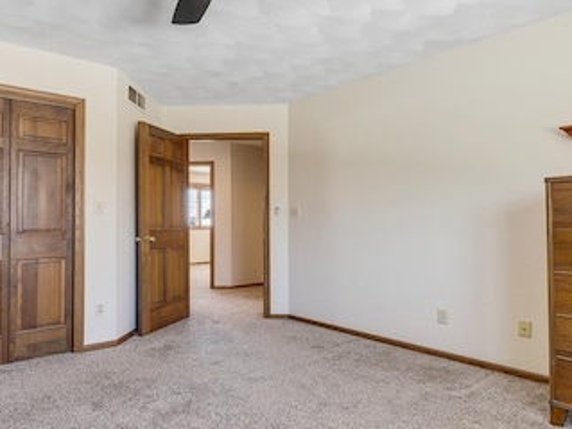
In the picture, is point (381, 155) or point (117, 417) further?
point (381, 155)

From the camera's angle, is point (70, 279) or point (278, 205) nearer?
point (70, 279)

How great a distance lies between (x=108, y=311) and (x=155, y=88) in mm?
2054

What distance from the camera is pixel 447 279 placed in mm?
3156

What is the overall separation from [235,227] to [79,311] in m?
3.53

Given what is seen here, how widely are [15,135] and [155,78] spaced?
47.7 inches

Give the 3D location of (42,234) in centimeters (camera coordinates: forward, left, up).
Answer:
(318, 184, -16)

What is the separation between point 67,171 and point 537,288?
3.43m

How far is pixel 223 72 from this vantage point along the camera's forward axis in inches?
142

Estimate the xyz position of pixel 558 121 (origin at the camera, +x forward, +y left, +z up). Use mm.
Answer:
(2658, -1666, 563)

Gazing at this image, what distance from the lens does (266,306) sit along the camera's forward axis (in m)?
4.50

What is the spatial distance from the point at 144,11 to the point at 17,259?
6.40 feet

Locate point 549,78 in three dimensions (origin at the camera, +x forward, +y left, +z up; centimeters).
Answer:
(270, -163, 84)

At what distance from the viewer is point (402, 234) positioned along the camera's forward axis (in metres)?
3.48

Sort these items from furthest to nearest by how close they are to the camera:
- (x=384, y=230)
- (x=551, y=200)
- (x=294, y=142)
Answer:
(x=294, y=142)
(x=384, y=230)
(x=551, y=200)

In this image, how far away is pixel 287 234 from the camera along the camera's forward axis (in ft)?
14.8

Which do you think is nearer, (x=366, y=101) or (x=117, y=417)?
(x=117, y=417)

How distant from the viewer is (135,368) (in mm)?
2872

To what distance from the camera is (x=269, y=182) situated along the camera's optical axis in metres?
4.52

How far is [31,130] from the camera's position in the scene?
3154mm

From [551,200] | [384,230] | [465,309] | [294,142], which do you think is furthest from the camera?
[294,142]

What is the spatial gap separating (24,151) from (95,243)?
0.84 m

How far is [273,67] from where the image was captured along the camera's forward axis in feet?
11.5
